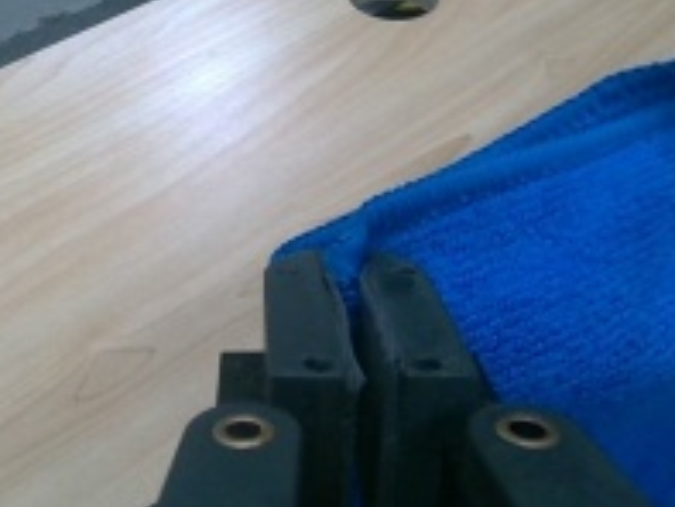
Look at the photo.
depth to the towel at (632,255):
5.4 inches
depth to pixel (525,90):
14.3 inches
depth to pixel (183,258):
11.1 inches
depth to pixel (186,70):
14.2 inches
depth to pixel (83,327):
10.2 inches
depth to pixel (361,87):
14.1 inches
